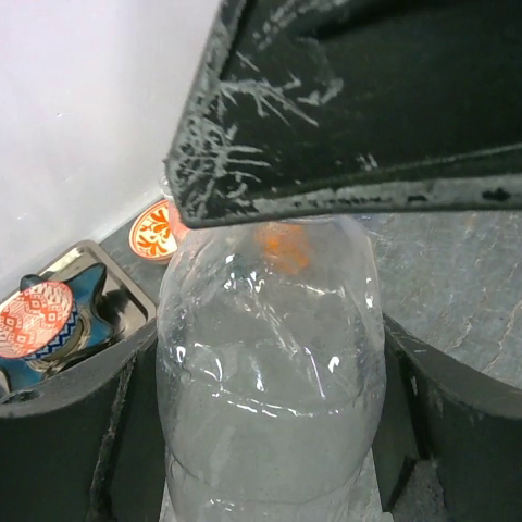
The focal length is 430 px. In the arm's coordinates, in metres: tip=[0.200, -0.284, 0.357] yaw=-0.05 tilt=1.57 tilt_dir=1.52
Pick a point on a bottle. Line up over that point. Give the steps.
Bottle: pixel (271, 380)
Spot straight below the gripper: (358, 502)
Offset right in the image: about 0.010 m (as if seen from straight overhead; perspective puts the point's pixel left of the landing spot)
Offset up in the image: about -0.045 m (as if seen from straight overhead; perspective puts the point's pixel above the landing spot)
Image right, in the arm's axes = (cos(yaw), sin(yaw)) = (cos(-0.05), sin(-0.05)) = (0.999, -0.050)
Image up, in the arm's axes = (-sin(yaw), cos(yaw)) = (0.050, 0.999)
Move = offset right * image right + offset up * image up = 0.010 * (0.999, -0.050) + (-0.045) * (0.050, 0.999) = (0.008, -0.045) m
Target = tip + move = (0.200, -0.284) + (0.008, -0.045) = (0.208, -0.329) m
Distance to move = sqrt(0.008^2 + (-0.045)^2) = 0.046 m
Already lined up (within 0.02 m)? 0.046 >= 0.02, so no
